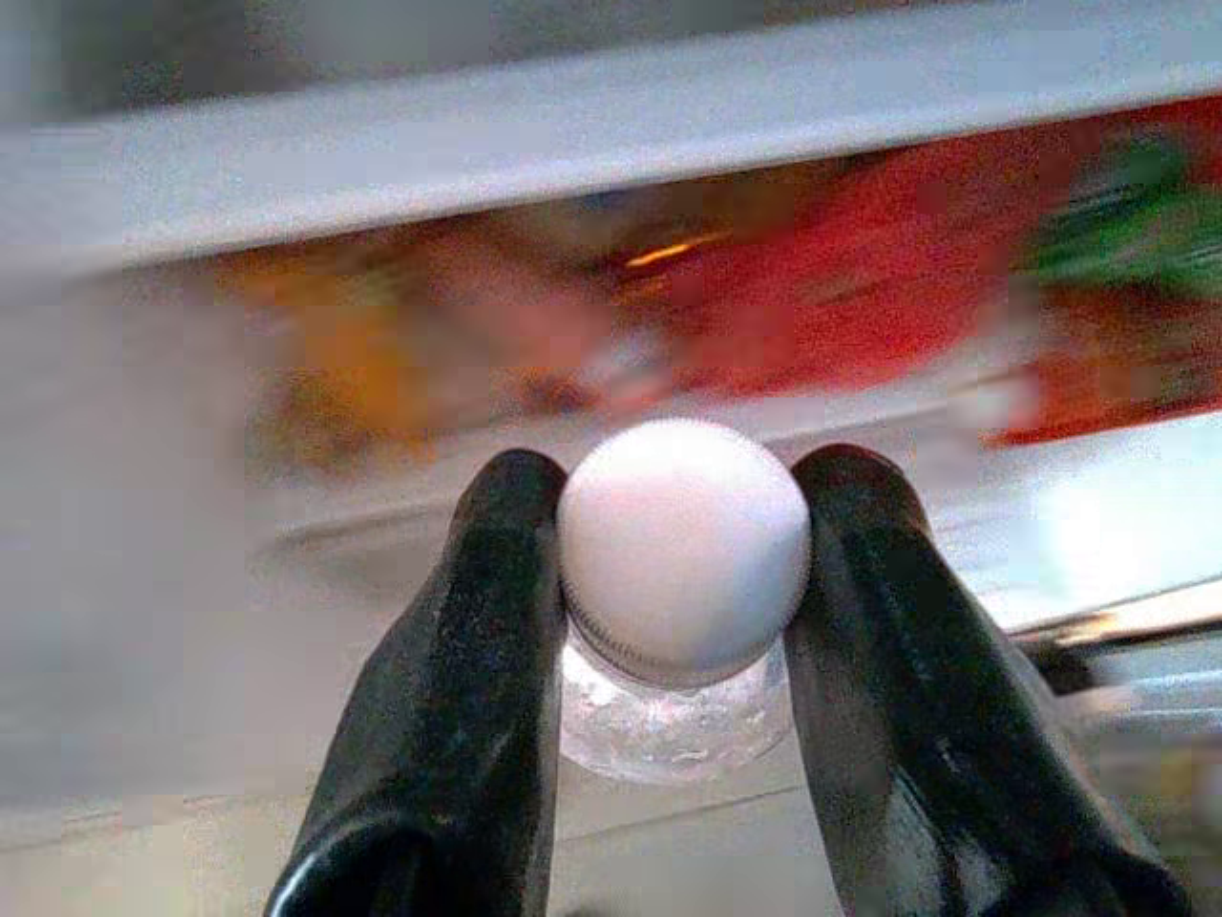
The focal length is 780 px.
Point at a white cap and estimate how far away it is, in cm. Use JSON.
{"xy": [684, 520], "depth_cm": 8.3}
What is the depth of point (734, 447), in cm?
8.6
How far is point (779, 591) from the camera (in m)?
0.081
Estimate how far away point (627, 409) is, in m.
0.381
